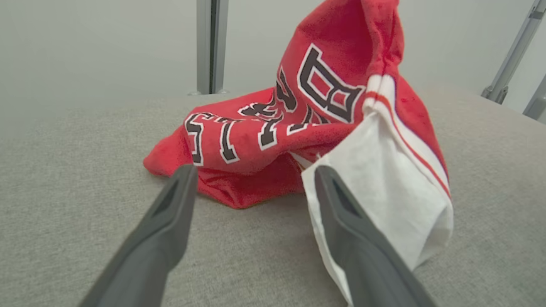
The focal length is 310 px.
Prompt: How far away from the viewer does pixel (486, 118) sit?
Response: 0.449 metres

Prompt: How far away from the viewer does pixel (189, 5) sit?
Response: 0.600 metres

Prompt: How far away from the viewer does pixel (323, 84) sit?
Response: 0.193 metres

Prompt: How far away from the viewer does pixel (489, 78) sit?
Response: 1.127 metres

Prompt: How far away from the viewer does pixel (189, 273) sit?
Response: 0.177 metres

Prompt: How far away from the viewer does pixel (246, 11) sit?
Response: 0.650 metres

